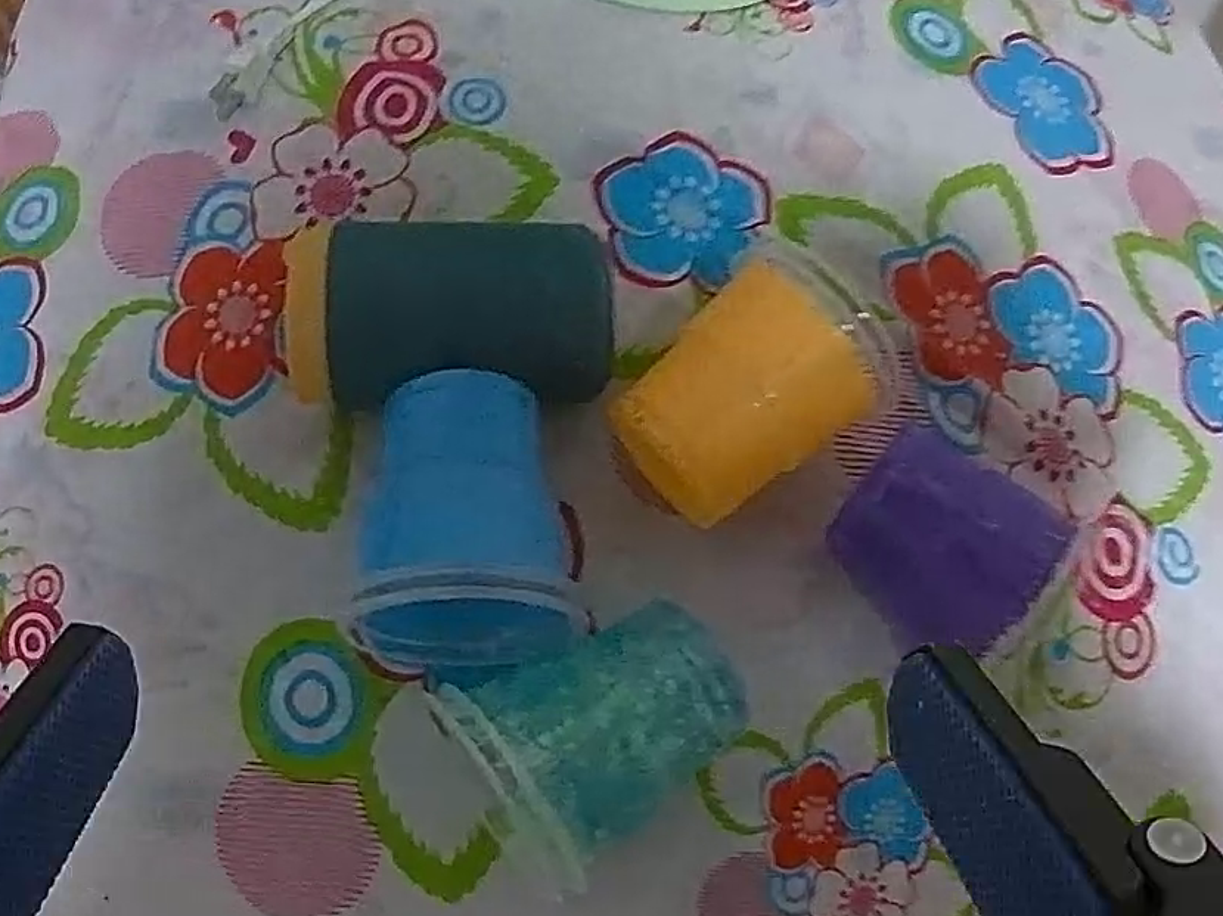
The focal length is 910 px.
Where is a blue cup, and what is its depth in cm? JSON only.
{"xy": [468, 593], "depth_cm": 25.0}
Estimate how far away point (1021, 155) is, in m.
0.39
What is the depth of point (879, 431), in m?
0.34
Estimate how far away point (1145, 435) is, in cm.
33.2
